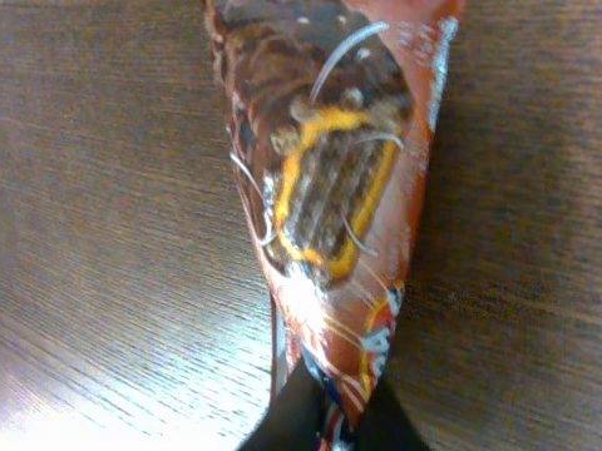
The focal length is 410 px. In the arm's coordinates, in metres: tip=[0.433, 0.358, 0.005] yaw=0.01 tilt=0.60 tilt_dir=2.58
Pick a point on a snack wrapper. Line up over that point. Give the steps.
Snack wrapper: at (330, 64)
Spot straight below the gripper: (357, 355)
Gap right in the picture ≈ 0.007 m (as if seen from straight overhead; perspective puts the point's pixel left of the landing spot)
Gap up in the picture ≈ 0.065 m
Picture right, in the arm's axes = (cos(yaw), sin(yaw)) = (cos(0.01), sin(0.01)) = (1.000, 0.010)
Picture up, in the arm's axes = (-sin(yaw), cos(yaw)) = (-0.010, 1.000)
Move = gap right × picture right + gap up × picture up = 0.007 × (1.000, 0.010) + 0.065 × (-0.010, 1.000) = (0.006, 0.065) m
Goal = tip + move = (0.433, 0.358) + (0.006, 0.065) = (0.439, 0.423) m
Distance to move = √(0.006² + 0.065²) = 0.065 m
Lined up before the move (within 0.02 m)? 0.065 ≥ 0.02, so no
